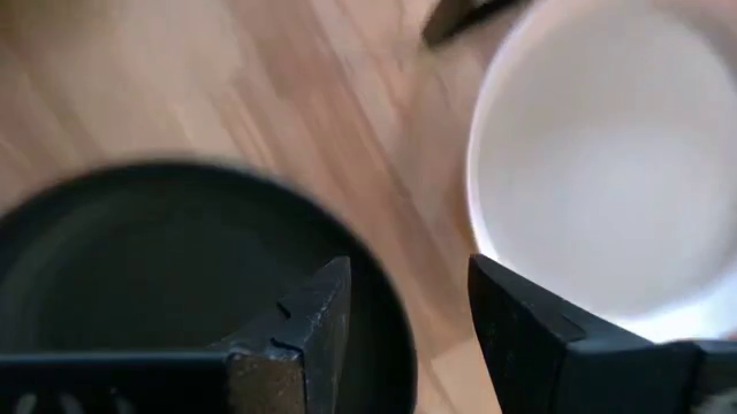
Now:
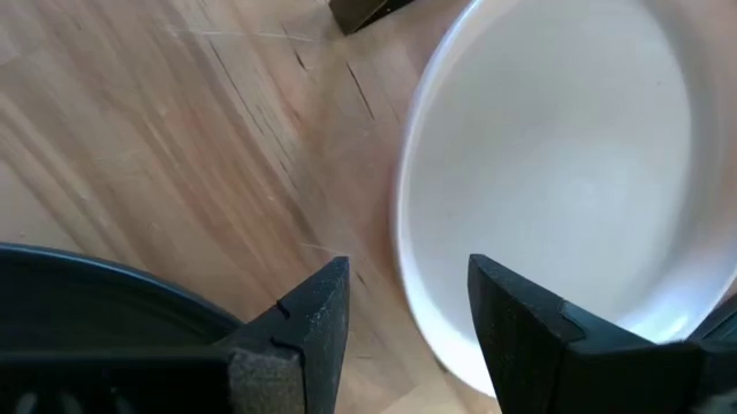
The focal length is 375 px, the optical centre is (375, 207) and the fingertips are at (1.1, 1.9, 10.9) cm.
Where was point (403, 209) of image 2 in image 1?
[472, 183]
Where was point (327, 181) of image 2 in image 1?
[418, 150]
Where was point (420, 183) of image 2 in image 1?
[487, 162]
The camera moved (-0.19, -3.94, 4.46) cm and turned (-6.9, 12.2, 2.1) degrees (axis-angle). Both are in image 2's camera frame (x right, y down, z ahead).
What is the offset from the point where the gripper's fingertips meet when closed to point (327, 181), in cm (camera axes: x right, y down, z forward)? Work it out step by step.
Same point in image 1: (418, 150)
Lens distortion: small
Without the rotation = (418, 150) rotated by (6.9, -12.2, -2.1) degrees = (335, 103)
Parallax in y = 103 - 181 = -78 px
Pixels from centre = 103 - 207 = -104 px
Depth = (focal length × move down - pixels from centre × move ahead) / parallax = (375 × (-3.94) - (-104) × 4.46) / (-78) = (-1477.5 - (-463.84)) / (-78) = -1013.66 / (-78) = 13.0 cm
Right of the camera = (x - centre x) × depth / focal length = (327 - 375) × 13.0 / 375 = -1.7 cm
Down from the camera = (y - centre y) × depth / focal length = (181 - 207) × 13.0 / 375 = -0.9 cm
From the fingertips = (right, down, depth) - fingertips = (-1.7, -0.9, 13.0) - (1.1, 1.9, 10.9) = (-2.8, -2.8, 2.1) cm
Between the fingers? no
